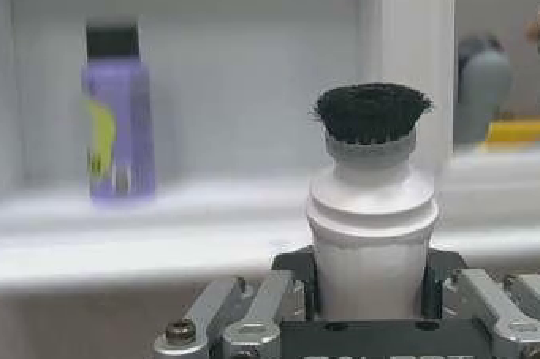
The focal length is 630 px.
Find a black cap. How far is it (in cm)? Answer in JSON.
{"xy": [108, 40], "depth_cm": 40.1}
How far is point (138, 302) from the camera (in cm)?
49.1
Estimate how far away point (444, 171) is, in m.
0.417
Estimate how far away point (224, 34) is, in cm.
47.9
